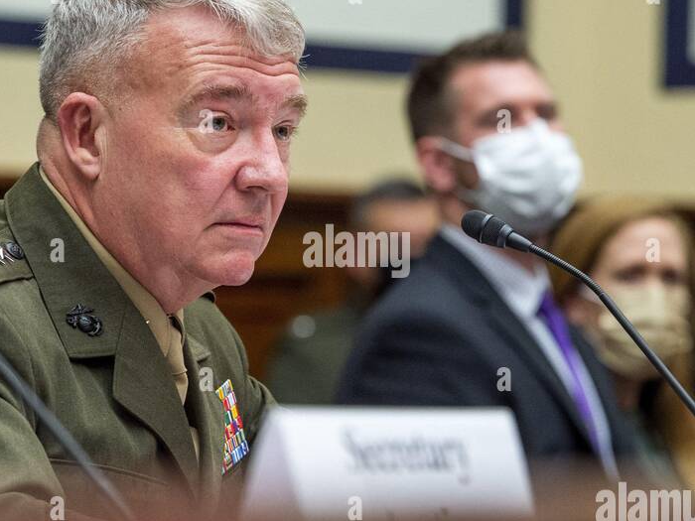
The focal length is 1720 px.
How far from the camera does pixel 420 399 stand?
2357mm

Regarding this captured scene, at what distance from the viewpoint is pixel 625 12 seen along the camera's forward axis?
191 inches

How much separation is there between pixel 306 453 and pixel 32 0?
2999 mm

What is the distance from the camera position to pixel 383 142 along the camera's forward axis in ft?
15.0

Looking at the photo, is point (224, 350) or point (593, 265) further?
point (593, 265)

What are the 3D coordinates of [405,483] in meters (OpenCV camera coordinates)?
(0.05, 0.19, 1.44)

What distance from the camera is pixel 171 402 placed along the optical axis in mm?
1603

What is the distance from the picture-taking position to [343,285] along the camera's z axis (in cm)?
466

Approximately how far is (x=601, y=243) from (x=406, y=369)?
0.75 meters

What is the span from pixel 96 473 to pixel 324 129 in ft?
10.4

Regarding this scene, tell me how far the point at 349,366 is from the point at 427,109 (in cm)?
53

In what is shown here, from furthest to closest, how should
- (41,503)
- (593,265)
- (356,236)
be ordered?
(356,236) → (593,265) → (41,503)

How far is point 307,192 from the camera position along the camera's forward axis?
445cm

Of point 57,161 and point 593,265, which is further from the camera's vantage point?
point 593,265

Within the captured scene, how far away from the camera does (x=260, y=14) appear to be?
160cm

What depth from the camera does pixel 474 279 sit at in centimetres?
253

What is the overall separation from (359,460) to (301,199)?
3054 millimetres

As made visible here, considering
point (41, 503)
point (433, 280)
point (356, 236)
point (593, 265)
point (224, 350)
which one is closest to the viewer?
point (41, 503)

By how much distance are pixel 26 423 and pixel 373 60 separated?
324cm

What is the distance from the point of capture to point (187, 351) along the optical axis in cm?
173

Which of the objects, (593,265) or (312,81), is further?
(312,81)

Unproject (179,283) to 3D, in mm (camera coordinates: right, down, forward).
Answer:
(-161, 22, 1648)

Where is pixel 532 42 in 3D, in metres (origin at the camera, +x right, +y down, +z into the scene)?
(0.51, -0.60, 4.77)
